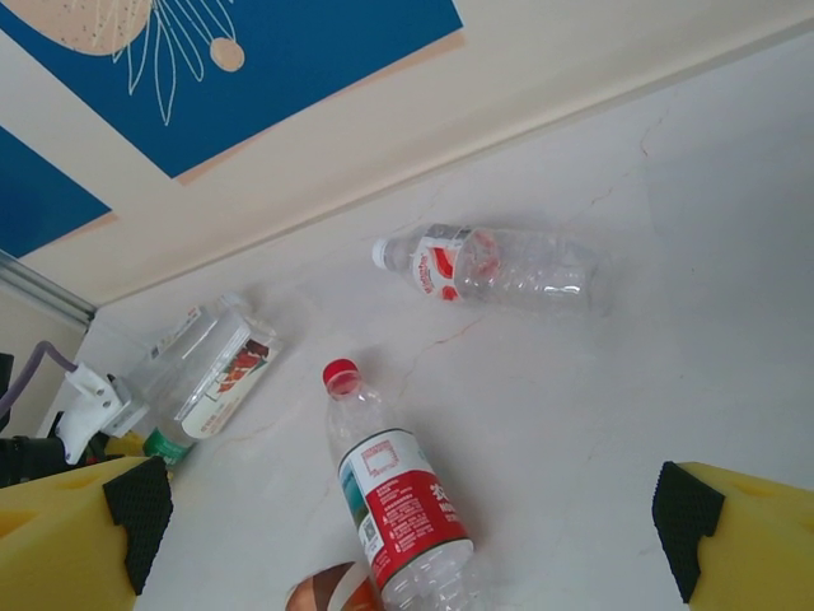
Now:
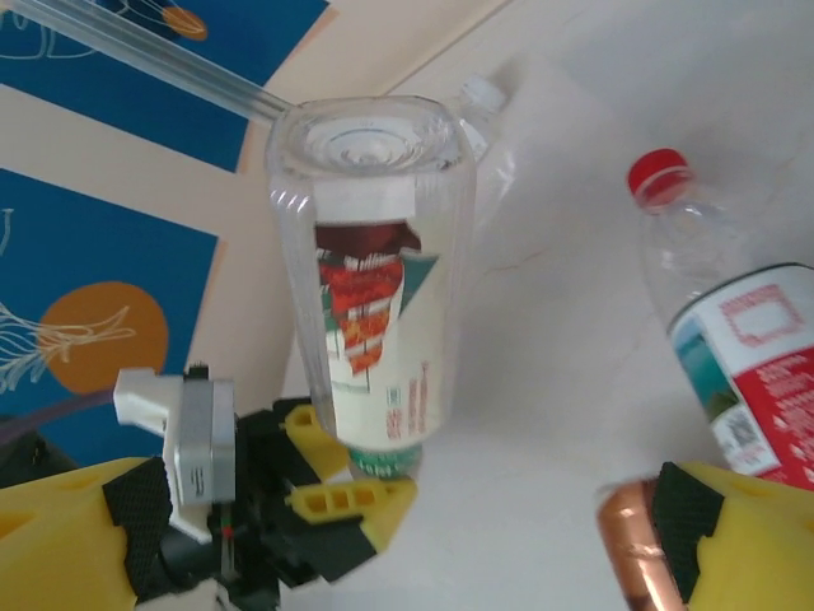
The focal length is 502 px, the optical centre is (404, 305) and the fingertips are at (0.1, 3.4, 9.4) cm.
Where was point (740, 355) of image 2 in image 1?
[369, 482]
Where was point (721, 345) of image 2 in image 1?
[361, 477]
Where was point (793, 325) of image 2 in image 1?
[394, 462]
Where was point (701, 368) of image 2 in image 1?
[352, 494]
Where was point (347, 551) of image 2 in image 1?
out of view
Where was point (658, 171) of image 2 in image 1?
[340, 371]
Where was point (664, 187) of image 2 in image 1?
[343, 382]
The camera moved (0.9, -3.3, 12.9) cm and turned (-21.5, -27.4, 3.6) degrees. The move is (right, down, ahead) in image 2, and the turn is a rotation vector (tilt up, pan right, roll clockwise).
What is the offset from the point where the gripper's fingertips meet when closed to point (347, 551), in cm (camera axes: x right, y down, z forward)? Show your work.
In image 1: out of view, so can't triangulate
Depth ≈ 24.6 cm
Right of the camera = (x − centre x) × depth ÷ focal length = (347 − 404) × 24.6 ÷ 502 = -2.8 cm
Down from the camera = (y − centre y) × depth ÷ focal length = (551 − 305) × 24.6 ÷ 502 = 12.1 cm
From the fingertips = (right, down, depth) − fingertips = (-2.8, 12.1, 24.6) − (0.1, 3.4, 9.4) = (-2.9, 8.7, 15.2) cm
Would the fingertips close on that exact spot? no
